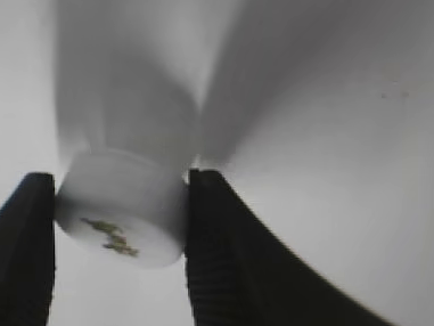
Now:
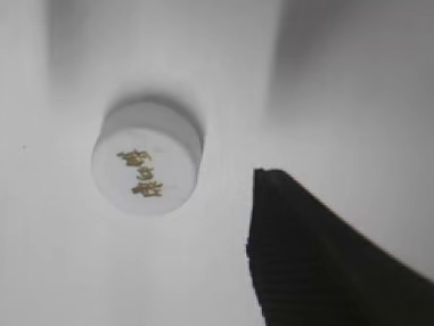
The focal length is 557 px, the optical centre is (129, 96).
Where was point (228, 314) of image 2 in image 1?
out of view
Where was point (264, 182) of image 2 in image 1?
on the gripper
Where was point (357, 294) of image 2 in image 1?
on the gripper
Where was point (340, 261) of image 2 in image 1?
on the gripper
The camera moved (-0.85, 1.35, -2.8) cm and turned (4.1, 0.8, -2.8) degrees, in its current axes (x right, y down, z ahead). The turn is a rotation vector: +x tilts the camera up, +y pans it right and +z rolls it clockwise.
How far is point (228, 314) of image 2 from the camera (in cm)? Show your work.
Match in image 1: out of view, so can't triangulate
Depth ≈ 18.1 cm
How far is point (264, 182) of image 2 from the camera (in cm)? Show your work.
Match in image 1: it moves with the camera, so can't triangulate
Depth ≈ 11.0 cm
